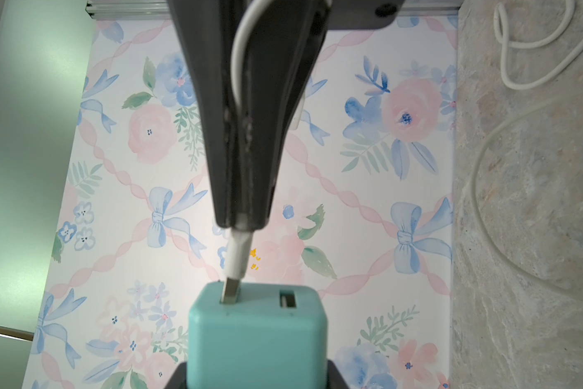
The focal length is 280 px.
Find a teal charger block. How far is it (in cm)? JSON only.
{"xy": [255, 344], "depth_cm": 7.9}
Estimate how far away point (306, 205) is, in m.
0.640
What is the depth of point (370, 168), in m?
0.626
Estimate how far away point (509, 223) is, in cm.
40.1
